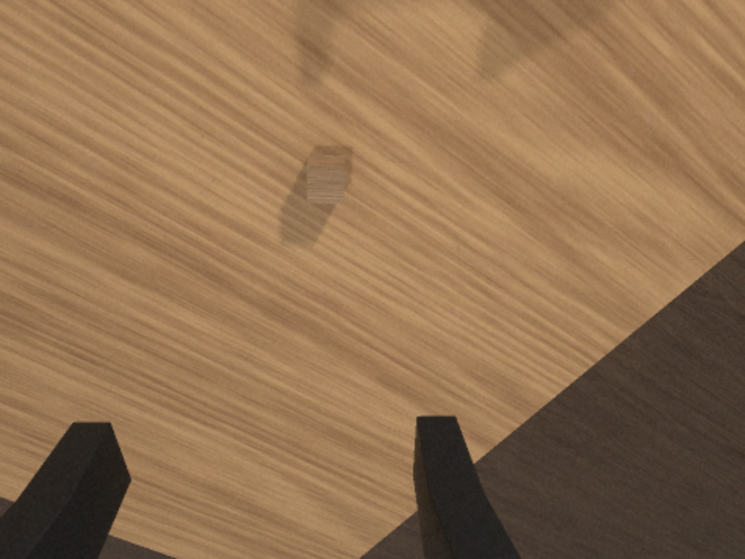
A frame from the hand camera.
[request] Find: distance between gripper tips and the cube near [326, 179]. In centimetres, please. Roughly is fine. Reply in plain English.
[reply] The cube near [326, 179] sits 20 centimeters from the gripper's fingertips.
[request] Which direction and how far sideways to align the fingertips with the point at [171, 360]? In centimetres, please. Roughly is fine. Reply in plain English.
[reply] To line the gripper up with the point at [171, 360], it needs to move 12 centimeters left.
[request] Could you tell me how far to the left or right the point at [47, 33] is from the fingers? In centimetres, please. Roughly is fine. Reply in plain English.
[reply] Lining my fingers up with the point at [47, 33] takes a sideways move of 14 centimeters left.
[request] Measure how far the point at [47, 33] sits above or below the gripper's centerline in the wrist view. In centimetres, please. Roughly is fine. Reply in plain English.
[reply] The tool-frame vertical offset from the gripper line to the point at [47, 33] comes out to 8 centimeters up.
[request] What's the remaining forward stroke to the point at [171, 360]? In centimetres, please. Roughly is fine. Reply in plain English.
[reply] Depth-wise, along the approach, the point at [171, 360] lies in front of the fingers by 22 centimeters.
